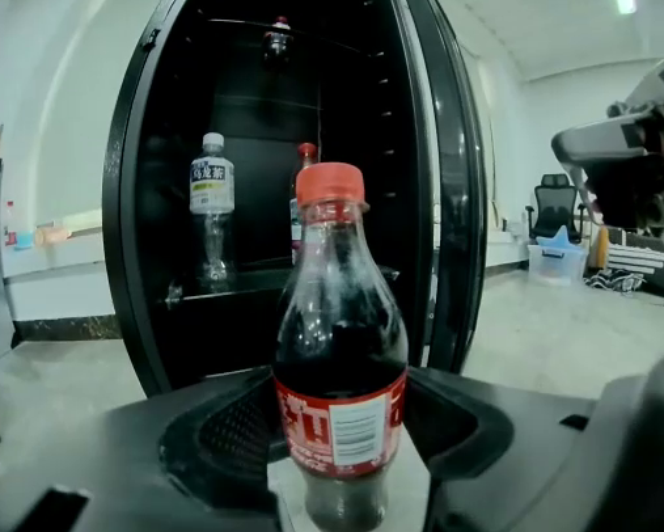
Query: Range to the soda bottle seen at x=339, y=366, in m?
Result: Estimated at 0.062 metres.
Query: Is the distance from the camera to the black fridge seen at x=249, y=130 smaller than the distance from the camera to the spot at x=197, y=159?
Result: nope
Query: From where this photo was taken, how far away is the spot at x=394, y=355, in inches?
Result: Approximately 2.7 inches.
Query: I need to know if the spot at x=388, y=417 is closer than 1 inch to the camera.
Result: nope
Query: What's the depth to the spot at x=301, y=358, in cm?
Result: Around 6.6 centimetres.
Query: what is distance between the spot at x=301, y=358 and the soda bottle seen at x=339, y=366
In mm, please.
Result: About 14 millimetres, straight-line.
